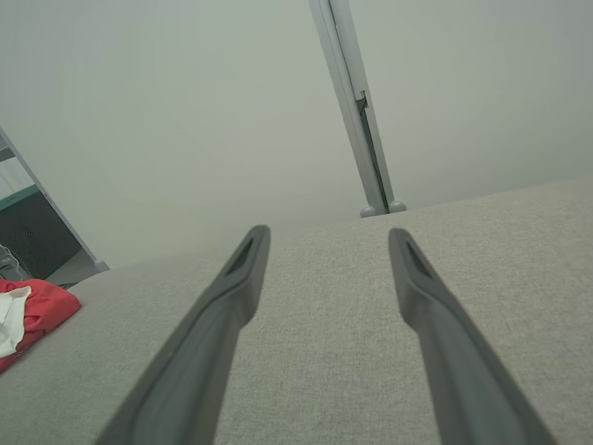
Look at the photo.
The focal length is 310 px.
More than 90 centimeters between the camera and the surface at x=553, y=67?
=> no
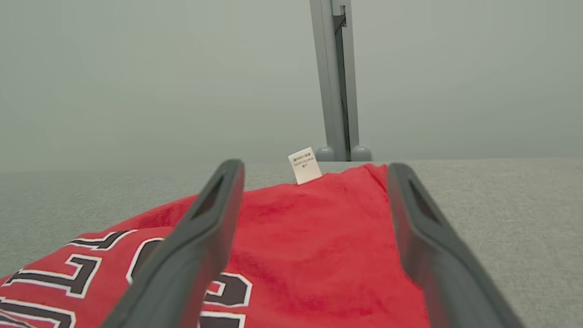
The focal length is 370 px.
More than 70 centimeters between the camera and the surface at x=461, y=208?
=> no
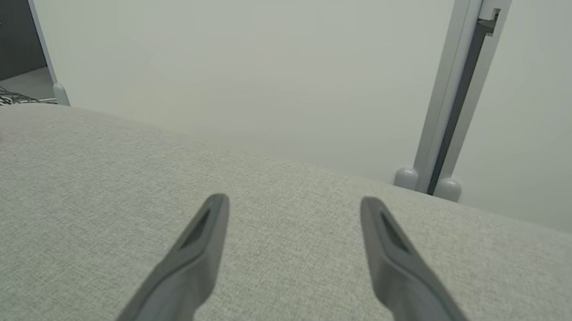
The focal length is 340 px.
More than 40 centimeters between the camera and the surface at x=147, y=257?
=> no
